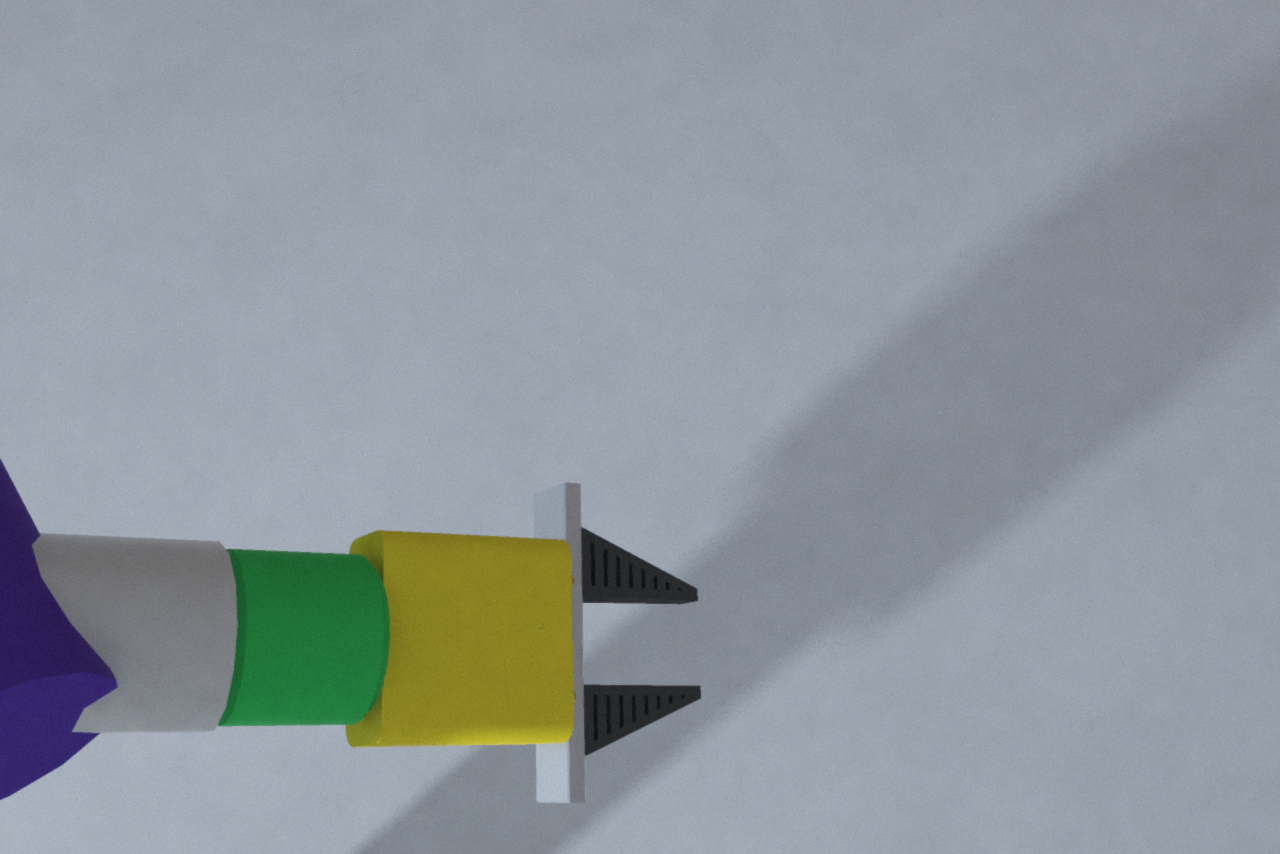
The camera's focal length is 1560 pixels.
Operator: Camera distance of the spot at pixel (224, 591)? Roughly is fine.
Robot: Roughly 40 centimeters
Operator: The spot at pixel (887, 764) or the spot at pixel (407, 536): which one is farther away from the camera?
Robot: The spot at pixel (887, 764)
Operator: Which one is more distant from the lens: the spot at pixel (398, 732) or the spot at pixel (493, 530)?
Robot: The spot at pixel (493, 530)
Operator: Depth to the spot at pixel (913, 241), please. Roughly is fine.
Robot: Roughly 85 centimeters
